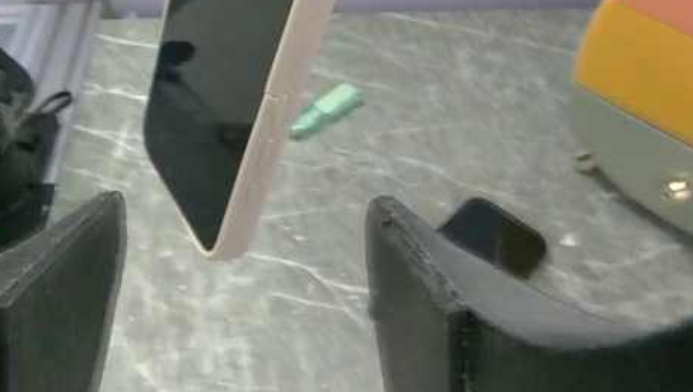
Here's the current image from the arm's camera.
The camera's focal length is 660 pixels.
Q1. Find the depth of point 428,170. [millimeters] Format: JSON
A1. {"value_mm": 607}

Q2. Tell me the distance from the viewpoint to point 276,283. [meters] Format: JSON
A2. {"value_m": 0.519}

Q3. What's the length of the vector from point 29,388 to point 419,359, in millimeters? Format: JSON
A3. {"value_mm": 51}

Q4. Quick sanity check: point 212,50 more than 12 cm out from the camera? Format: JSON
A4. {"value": true}

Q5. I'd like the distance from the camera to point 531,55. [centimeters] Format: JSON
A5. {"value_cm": 72.4}

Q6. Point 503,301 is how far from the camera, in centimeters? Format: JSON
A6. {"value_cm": 8.8}

